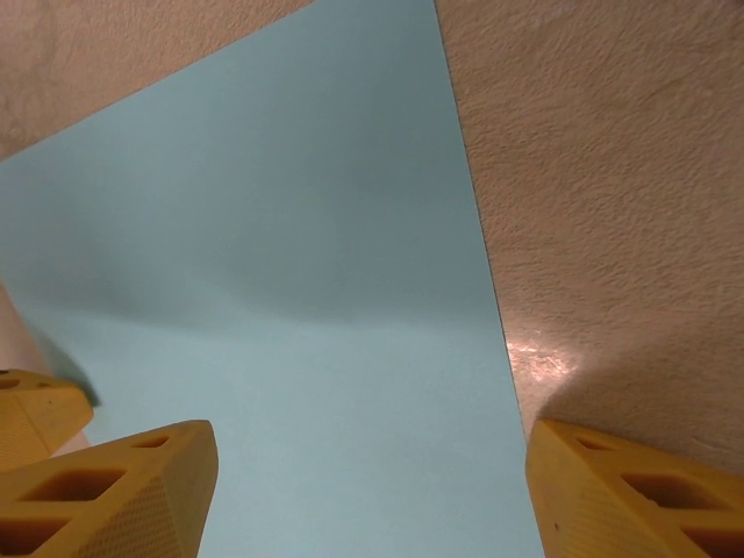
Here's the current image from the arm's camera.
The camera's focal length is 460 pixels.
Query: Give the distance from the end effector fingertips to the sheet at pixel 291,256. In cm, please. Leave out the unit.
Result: 4.4
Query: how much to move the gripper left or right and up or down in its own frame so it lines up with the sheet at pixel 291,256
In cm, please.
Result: 1.9 to the left; 3.0 up
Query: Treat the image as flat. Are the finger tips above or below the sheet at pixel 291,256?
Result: below
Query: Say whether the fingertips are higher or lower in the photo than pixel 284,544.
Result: higher
